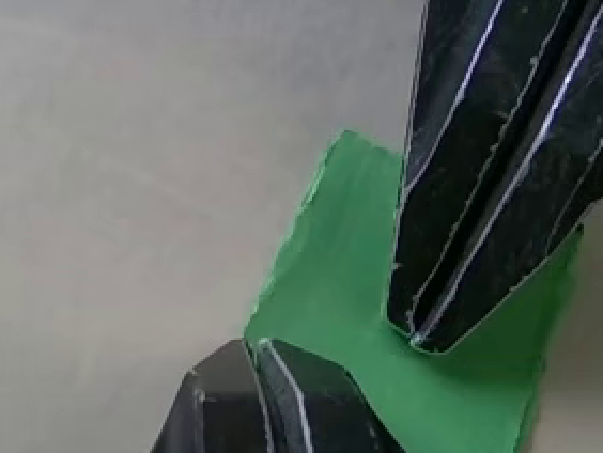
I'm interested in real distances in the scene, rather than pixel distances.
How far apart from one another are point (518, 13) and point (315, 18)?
4.5 cm

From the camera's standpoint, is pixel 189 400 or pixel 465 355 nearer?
pixel 189 400

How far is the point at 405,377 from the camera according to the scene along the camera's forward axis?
0.359ft

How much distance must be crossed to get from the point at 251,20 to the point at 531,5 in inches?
1.96

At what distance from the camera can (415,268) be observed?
10.9 cm

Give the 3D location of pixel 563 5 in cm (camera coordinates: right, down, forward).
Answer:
(2.9, -2.5, 10.2)

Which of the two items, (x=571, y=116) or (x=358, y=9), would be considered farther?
(x=358, y=9)

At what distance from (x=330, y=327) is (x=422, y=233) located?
0.055ft

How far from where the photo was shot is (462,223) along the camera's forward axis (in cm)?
10.6

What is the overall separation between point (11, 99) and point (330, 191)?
0.048m

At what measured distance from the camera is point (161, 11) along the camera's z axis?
13.6 centimetres

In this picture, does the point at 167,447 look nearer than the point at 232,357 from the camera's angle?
Yes

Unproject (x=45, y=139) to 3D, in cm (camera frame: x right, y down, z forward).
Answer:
(-3.6, -1.2, 11.8)

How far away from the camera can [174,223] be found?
0.378 ft

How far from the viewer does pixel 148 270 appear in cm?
11.0

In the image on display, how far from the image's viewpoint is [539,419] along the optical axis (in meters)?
0.110

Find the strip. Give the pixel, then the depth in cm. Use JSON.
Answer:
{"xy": [450, 417], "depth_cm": 10.7}

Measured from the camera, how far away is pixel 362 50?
0.137 meters
